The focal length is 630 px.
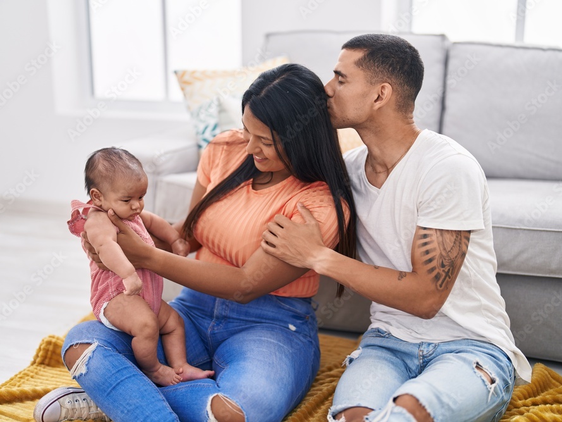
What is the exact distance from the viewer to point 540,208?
6.09ft

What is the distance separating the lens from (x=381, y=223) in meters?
1.49

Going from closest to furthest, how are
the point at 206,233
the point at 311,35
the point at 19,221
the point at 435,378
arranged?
1. the point at 435,378
2. the point at 206,233
3. the point at 311,35
4. the point at 19,221

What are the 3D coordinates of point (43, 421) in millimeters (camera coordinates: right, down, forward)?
(-556, 493, 1463)

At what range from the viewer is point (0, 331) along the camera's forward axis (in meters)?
2.13

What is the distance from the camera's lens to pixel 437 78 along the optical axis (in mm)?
2417

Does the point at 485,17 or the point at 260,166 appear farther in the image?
the point at 485,17

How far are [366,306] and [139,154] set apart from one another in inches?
37.3

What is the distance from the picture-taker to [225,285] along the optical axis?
1.48 metres

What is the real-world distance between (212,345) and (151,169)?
2.75 feet

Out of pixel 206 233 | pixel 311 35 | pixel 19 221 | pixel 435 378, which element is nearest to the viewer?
pixel 435 378

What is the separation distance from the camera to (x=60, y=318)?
2.23m

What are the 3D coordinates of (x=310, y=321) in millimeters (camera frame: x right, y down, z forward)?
(77, 288, 1633)

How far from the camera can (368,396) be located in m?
1.32

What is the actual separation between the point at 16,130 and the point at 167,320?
2412 mm

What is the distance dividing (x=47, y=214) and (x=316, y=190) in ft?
8.02

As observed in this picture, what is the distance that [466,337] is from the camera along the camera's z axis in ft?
4.69

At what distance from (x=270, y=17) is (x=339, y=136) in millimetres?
1151

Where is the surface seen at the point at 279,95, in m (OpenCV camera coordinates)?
(0.00, -0.26, 1.41)

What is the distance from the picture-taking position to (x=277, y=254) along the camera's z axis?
4.68ft

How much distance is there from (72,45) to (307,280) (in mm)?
2493

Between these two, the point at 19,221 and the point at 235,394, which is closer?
the point at 235,394

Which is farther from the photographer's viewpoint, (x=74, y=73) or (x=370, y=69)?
(x=74, y=73)
